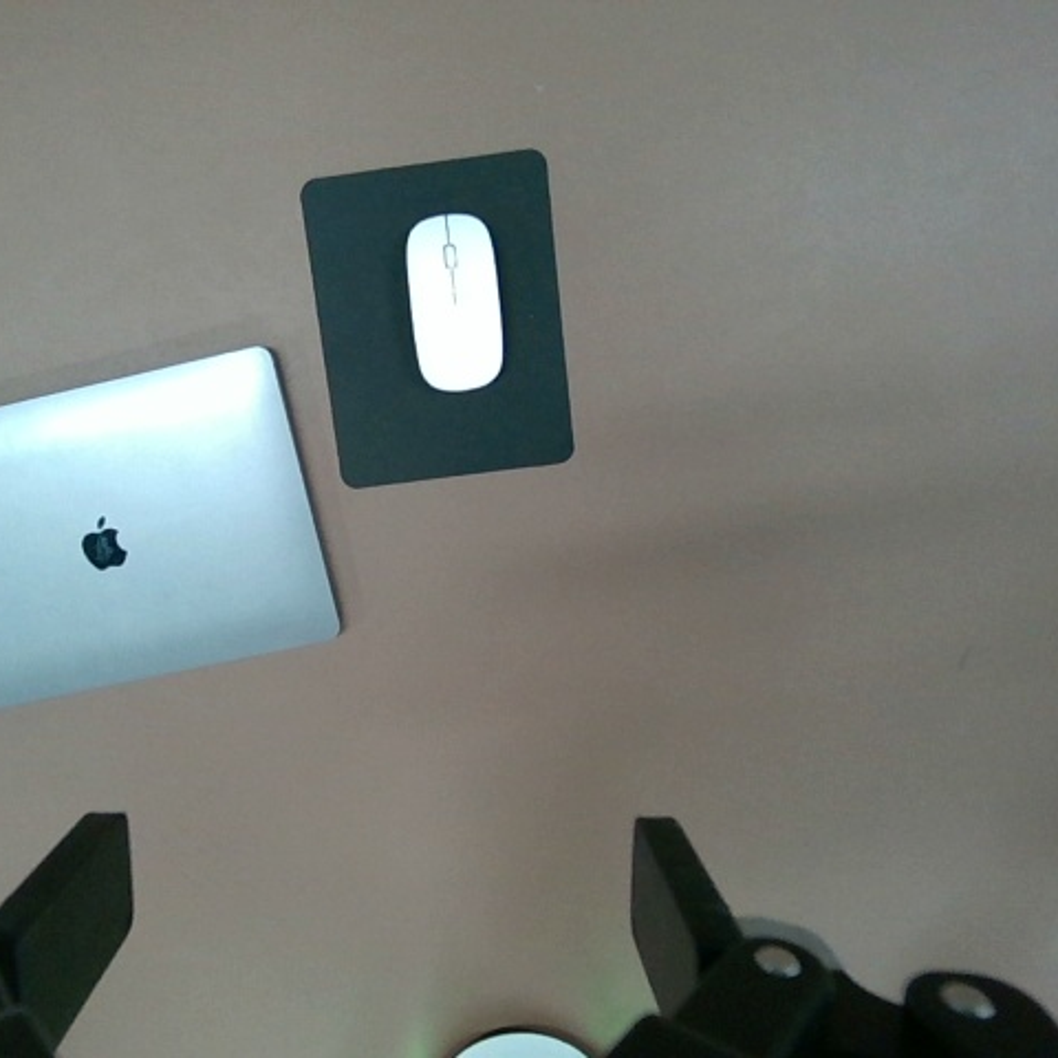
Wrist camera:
To widen the gap between the silver laptop and the mouse by moving only the mouse, should it be shoved right or left in the image?
right
To describe the mouse compared to the silver laptop in real life, which word is inaccurate, smaller or bigger?
bigger
Suppose the photo is turned upside down. Does the mouse end up nearer the bottom than the silver laptop?
yes
If you moved each item into the custom-cut foam slot meant for the other, which would refuse to go in, the mouse or the silver laptop?
the silver laptop
Between the silver laptop and the image centre, which has the smaller pixel x-coordinate, the object or the centre?
the object
If a gradient fades the image to black at its top edge, which of the silver laptop or the mouse would be dimmed more?
the mouse
